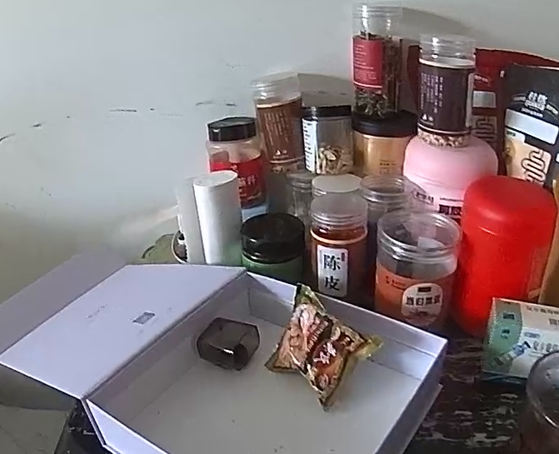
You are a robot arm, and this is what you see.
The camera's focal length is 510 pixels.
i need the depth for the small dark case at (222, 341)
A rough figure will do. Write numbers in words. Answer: Fifty centimetres.
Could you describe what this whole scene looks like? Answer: An open white box sits in front of a crowded group of jars, canisters and pouches against a pale wall. Inside the box are a shiny wrapped packet and a small dark see-through container. Many of the jars have printed labels and hold what look like dried foods.
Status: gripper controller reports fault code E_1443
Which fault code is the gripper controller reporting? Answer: E_1443
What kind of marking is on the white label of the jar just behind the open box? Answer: It has large dark Chinese characters reading 陈皮.
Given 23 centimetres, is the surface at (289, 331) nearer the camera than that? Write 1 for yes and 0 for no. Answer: 0
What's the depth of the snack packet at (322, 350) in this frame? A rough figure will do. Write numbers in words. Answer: Forty-five centimetres.
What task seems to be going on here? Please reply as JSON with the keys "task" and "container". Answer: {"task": "putting items into or taking them out of a box", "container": "open white box"}
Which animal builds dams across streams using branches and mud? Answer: The beaver
